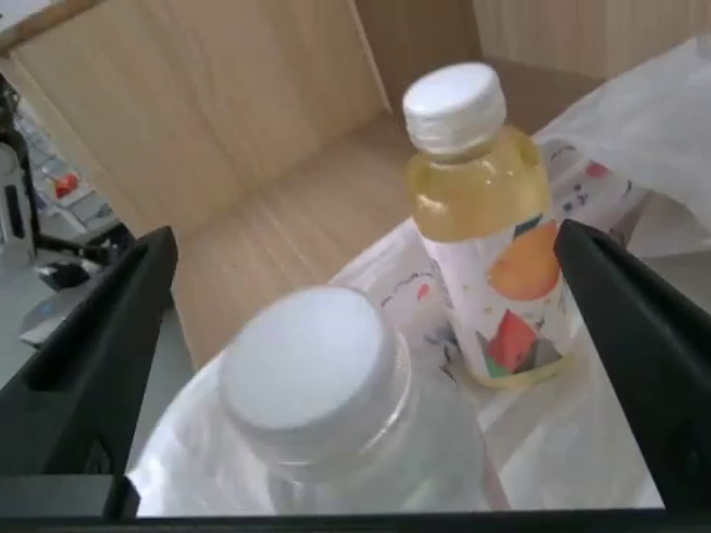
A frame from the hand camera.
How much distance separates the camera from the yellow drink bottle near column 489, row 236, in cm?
21.7 cm
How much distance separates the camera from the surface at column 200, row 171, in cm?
56.1 cm
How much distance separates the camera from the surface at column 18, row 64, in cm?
42.1 cm
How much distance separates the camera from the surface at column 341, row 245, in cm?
49.1 cm
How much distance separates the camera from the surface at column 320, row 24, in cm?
53.7 cm
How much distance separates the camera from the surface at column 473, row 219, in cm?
21.4 cm
